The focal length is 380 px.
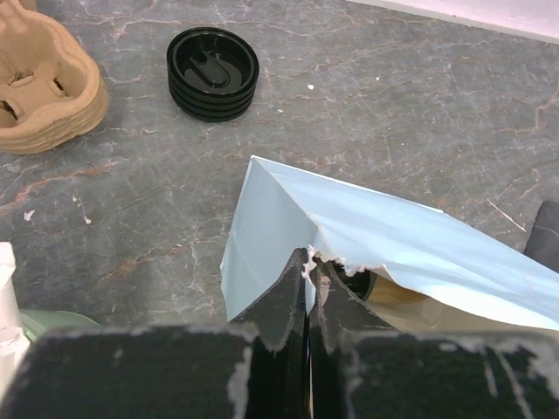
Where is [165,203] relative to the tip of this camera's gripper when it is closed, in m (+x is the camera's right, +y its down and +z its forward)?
(-0.125, -0.025, 0.241)

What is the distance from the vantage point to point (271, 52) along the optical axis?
18.43 inches

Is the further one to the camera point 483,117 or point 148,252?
point 483,117

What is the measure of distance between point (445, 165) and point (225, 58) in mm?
303

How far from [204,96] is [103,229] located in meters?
0.16

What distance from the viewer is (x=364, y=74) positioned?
49.2cm

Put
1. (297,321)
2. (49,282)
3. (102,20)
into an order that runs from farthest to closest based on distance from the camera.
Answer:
(102,20) → (49,282) → (297,321)

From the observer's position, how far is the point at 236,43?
399 mm

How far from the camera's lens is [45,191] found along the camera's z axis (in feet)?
1.21

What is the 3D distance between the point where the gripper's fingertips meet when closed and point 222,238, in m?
0.25

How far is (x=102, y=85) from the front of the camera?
345mm

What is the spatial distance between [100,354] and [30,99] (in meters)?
0.40

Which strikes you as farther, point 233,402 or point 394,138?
point 394,138

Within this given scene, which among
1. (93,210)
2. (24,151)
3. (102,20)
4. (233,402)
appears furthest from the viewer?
(102,20)

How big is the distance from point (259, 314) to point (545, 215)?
0.55 metres

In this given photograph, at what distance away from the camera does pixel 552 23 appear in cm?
59.3

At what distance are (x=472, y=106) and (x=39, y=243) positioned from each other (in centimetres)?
54.8

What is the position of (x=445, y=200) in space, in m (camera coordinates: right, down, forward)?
(0.211, -0.012, 0.463)

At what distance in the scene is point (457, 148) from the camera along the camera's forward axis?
0.49 meters

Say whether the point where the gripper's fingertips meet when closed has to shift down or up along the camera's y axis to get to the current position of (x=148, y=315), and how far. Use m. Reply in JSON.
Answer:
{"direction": "down", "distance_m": 0.078}

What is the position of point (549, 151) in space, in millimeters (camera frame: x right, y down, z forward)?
(408, -88, 531)

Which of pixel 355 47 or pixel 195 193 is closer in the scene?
pixel 195 193

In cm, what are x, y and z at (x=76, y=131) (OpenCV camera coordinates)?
(-17.4, -6.7, 34.1)

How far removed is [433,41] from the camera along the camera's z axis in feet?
1.77

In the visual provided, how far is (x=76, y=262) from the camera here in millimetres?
358

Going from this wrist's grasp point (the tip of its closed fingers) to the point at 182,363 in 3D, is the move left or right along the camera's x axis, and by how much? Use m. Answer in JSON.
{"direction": "left", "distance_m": 0.020}
